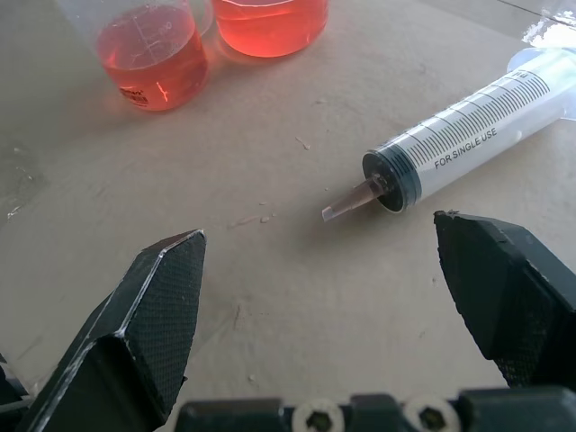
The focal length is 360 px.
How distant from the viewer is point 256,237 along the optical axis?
183 mm

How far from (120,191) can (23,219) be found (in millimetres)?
57

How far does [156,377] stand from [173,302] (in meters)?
0.016

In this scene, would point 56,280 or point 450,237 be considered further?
point 56,280

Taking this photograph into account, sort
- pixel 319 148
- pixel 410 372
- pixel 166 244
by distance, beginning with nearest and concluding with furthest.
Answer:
1. pixel 166 244
2. pixel 410 372
3. pixel 319 148

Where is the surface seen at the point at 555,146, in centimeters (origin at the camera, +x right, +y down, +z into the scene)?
(14.6, -3.8, 19.1)

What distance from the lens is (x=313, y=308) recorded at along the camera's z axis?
0.534ft

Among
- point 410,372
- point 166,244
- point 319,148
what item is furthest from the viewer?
point 319,148

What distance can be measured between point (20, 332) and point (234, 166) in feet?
0.446

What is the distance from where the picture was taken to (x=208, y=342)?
159 millimetres

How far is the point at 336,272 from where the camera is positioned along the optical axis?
170 mm

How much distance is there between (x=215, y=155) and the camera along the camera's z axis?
0.211m

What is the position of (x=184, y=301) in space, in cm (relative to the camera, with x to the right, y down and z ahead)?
(-2.4, 2.0, 8.3)

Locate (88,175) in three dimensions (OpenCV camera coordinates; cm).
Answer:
(-12.0, -2.5, 21.2)

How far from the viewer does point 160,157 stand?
214mm

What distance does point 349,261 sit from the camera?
0.565 feet

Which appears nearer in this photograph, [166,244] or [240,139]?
[166,244]

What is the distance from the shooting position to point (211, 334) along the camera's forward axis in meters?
0.161

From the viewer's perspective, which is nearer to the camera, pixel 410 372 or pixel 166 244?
pixel 166 244

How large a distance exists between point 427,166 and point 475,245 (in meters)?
0.098

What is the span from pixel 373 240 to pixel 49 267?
0.169 m

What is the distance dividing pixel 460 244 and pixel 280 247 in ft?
0.338

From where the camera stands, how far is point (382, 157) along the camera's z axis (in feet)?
0.558
